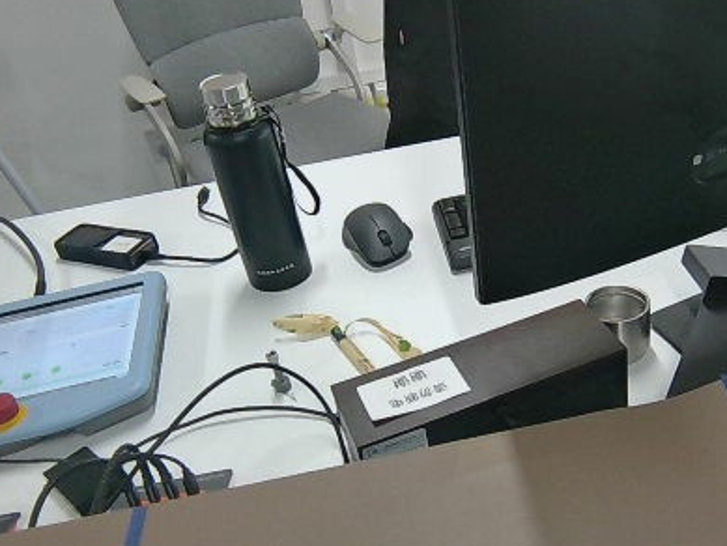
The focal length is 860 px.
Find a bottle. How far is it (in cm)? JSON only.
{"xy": [240, 131], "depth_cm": 84.1}
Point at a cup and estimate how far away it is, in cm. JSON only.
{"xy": [621, 305], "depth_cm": 77.2}
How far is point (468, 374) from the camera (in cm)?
68.4
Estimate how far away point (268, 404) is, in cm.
79.1
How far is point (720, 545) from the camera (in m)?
0.484
